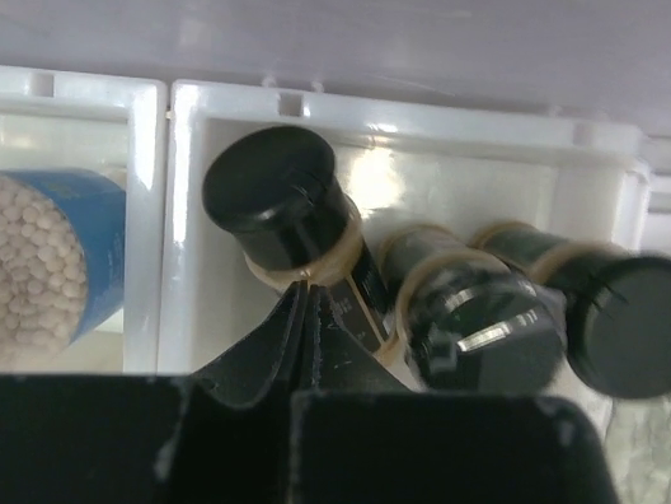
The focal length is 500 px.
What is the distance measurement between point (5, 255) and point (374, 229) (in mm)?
153

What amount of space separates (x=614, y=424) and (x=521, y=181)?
13.3cm

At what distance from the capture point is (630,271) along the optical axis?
0.128 metres

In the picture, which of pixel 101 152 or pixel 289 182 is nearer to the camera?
pixel 289 182

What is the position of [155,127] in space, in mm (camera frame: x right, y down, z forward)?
(-54, -38, 148)

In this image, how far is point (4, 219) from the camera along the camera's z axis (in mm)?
117

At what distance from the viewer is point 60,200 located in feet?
0.449

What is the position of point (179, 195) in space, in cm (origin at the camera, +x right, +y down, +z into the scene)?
(-4.8, -1.7, 15.1)

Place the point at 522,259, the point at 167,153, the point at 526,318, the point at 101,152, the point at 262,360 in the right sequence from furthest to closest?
the point at 101,152
the point at 522,259
the point at 167,153
the point at 526,318
the point at 262,360

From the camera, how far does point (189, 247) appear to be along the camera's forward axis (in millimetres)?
154

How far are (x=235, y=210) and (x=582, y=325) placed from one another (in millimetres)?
98

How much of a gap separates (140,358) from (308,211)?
74mm

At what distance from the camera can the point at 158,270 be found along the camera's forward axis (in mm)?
155

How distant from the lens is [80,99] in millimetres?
148

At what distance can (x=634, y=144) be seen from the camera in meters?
0.165

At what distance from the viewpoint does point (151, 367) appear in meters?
0.161

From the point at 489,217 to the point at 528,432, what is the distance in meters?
0.213

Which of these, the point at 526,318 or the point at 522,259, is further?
the point at 522,259

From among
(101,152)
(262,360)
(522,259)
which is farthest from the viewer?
(101,152)

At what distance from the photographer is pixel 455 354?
12.7 cm

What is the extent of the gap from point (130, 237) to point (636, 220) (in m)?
0.180

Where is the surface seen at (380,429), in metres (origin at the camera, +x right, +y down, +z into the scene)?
(0.003, 0.011, 0.032)

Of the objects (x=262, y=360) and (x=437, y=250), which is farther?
(x=437, y=250)
